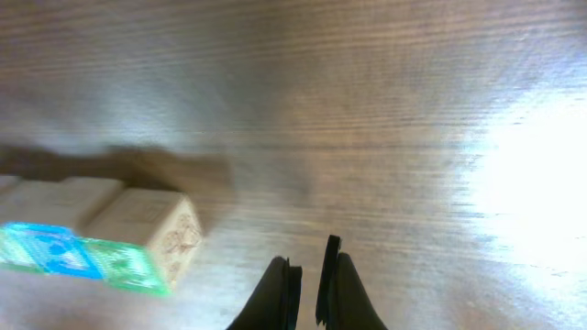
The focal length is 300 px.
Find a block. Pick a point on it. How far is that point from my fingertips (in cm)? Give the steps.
Where the fingertips would meet: at (290, 273), depth ≈ 9.5 cm
Block: at (143, 235), depth ≈ 10.7 cm
Forward = object depth - fingertip depth = 10.7 - 9.5 = 1.2 cm
Right of the fingertips ≈ -5.3 cm
Down from the fingertips ≈ -0.9 cm
Straight-line distance = √(forward² + right² + down²) = √(1.2² + (-5.3)² + (-0.9)²) = 5.5 cm
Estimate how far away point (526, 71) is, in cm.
7.3
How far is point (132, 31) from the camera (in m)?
0.091
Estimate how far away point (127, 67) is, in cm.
9.9
